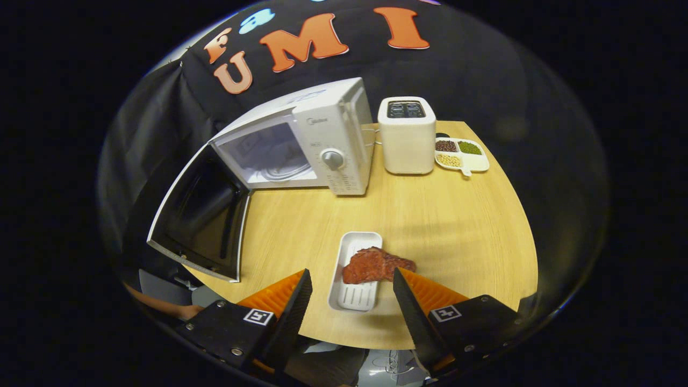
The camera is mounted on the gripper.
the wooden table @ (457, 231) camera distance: 27.5 cm
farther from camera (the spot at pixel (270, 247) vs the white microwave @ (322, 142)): the spot at pixel (270, 247)
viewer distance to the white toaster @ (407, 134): 30.7 cm
